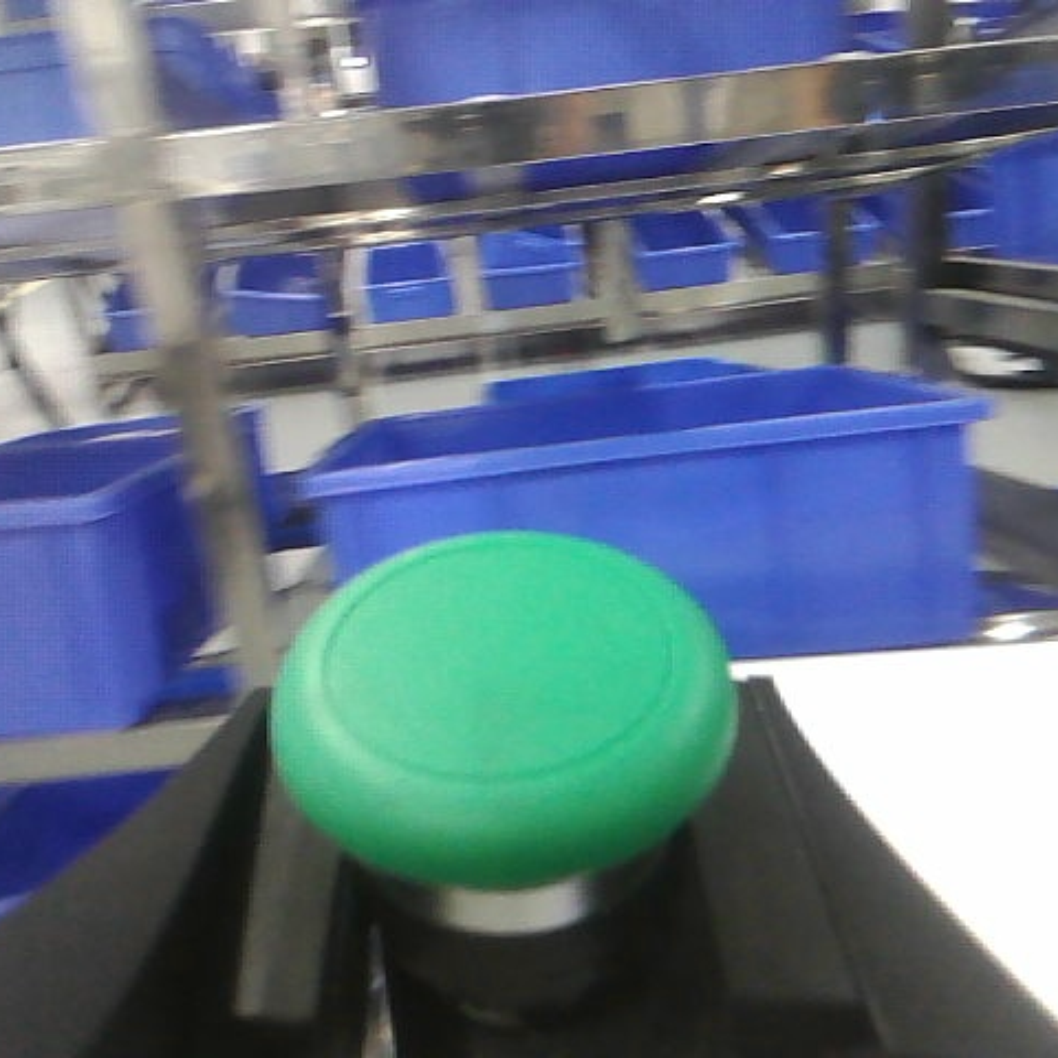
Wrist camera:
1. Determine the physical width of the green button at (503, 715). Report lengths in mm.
Approx. 36 millimeters.
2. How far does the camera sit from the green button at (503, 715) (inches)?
Approx. 3.2 inches.
